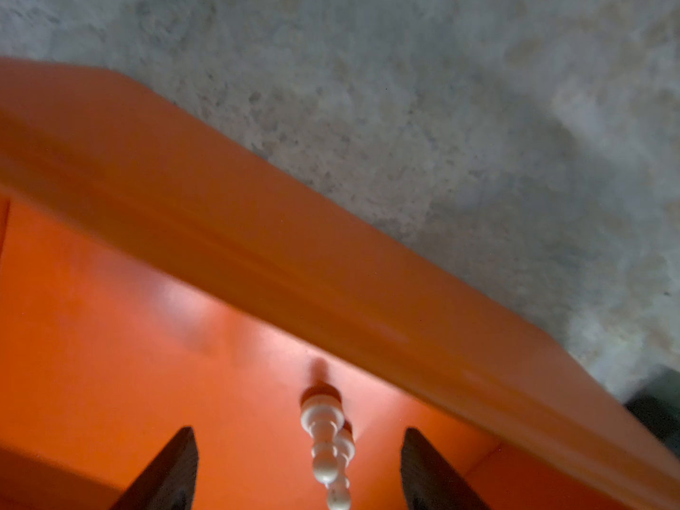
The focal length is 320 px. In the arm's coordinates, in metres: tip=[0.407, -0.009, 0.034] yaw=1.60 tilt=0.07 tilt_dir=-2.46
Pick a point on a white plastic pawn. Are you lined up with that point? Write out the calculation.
White plastic pawn: pixel (321, 408)
Where the gripper would land: (297, 384)
Gap right in the picture ≈ 0.008 m
Gap up in the picture ≈ -0.003 m
Picture right, in the arm's axes = (cos(yaw), sin(yaw)) = (cos(1.60), sin(1.60)) = (-0.029, 1.000)
Picture up, in the arm's axes = (-sin(yaw), cos(yaw)) = (-1.000, -0.029)
Move = gap right × picture right + gap up × picture up = 0.008 × (-0.029, 1.000) + (-0.003) × (-1.000, -0.029) = (0.003, 0.008) m
Target = tip + move = (0.407, -0.009) + (0.003, 0.008) = (0.410, -0.001) m
Distance to move = √(0.003² + 0.008²) = 0.009 m
Lined up (within 0.02 m)? 0.009 < 0.02, so yes
